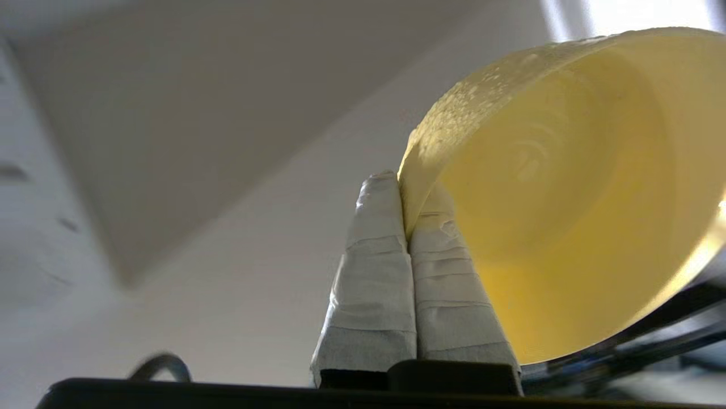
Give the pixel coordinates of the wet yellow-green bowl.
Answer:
(566, 193)

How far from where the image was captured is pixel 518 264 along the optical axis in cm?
20.0
